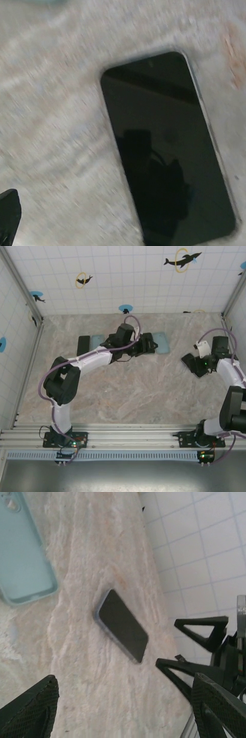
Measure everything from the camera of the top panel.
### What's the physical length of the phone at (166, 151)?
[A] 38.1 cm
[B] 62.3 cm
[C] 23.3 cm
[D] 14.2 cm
D

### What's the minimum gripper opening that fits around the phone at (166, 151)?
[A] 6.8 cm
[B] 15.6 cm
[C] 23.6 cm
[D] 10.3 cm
A

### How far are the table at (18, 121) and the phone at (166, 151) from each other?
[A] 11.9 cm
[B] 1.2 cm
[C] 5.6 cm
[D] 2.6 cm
A

